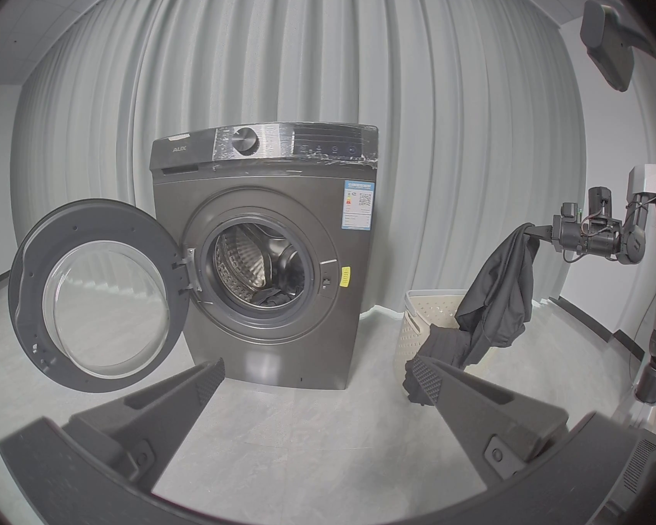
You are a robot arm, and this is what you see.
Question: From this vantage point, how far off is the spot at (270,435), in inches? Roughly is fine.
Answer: About 19 inches

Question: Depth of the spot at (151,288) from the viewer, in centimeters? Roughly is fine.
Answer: About 37 centimeters

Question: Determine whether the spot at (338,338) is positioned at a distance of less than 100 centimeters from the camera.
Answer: Yep

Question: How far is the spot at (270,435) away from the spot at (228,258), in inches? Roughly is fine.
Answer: About 24 inches

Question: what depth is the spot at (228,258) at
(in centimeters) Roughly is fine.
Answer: About 65 centimeters

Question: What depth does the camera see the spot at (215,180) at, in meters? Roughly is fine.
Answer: About 0.41 meters

